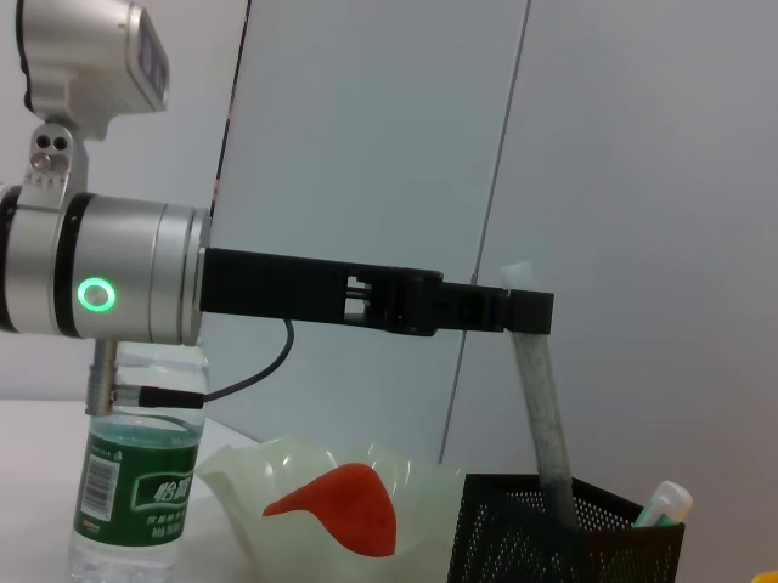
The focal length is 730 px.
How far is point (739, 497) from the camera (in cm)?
45.4
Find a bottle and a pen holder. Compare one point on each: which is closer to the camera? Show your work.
Bottle: at (141, 450), depth ≈ 39.3 cm
Pen holder: at (506, 541), depth ≈ 31.8 cm
Depths: 31.8 < 39.3
Closer to the camera: pen holder
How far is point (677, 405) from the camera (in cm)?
48.5
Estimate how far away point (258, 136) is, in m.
0.84
